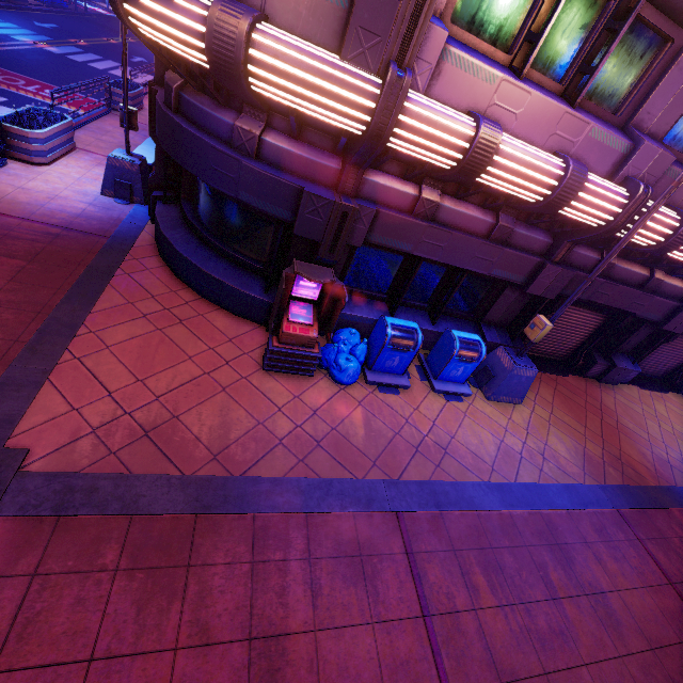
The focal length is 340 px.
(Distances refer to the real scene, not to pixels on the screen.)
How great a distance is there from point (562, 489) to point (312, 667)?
18.4 feet

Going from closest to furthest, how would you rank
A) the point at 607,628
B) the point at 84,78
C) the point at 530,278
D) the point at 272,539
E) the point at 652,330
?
the point at 272,539 < the point at 607,628 < the point at 530,278 < the point at 652,330 < the point at 84,78

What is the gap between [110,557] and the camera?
3631 millimetres

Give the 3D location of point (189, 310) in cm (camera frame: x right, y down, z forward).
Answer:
(-307, -64, 689)

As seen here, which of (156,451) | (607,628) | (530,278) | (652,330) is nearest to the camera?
(156,451)

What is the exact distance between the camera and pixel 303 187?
5.54m

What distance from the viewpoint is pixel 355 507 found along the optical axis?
4.96 meters

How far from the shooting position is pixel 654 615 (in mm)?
5328

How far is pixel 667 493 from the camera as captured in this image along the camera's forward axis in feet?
25.3

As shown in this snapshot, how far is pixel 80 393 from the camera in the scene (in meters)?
4.85

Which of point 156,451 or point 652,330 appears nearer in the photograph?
point 156,451

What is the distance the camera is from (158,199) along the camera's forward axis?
27.8 ft

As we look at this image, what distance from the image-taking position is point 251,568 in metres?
3.99

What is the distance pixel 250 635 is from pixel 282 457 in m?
2.08

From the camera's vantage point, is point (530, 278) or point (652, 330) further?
point (652, 330)

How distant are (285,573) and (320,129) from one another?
6.38 metres

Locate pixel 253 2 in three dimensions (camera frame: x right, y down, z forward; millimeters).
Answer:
(-1139, -4383, 4418)

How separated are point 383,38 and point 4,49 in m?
22.9

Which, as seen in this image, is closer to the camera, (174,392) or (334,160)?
(174,392)

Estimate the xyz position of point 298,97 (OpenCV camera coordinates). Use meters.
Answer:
(-0.58, -3.27, 4.59)

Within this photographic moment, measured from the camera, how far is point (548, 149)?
5.89 meters

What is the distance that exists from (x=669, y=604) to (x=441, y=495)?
13.5ft

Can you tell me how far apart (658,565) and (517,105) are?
8.27m
